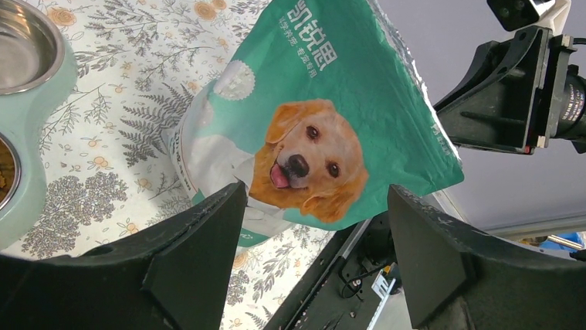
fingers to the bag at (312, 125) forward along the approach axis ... 5 in
